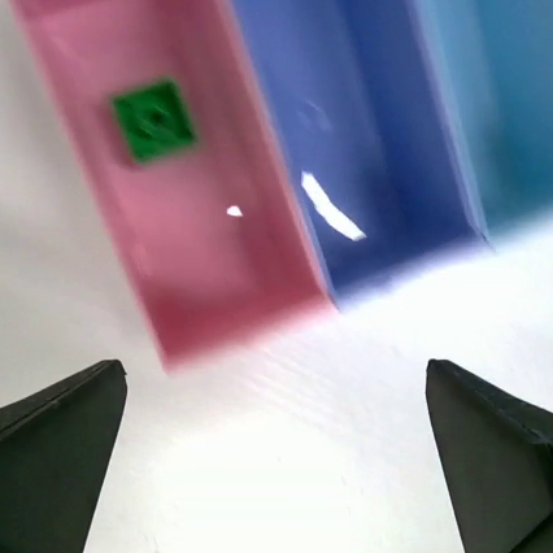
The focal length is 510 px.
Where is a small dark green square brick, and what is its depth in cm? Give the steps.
Pixel: (153, 120)
Opposite edges: (142, 89), (166, 154)
Apparent size = sqrt((166 - 142)**2 + (154 - 89)**2) = 69 px
Real size ~ 3.1 cm
Depth = focal length * real size / apparent size = 510 * 3.1 / 69 = 22.9 cm
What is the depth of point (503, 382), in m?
0.322
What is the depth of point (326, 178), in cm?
27.8
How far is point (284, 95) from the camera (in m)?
0.266
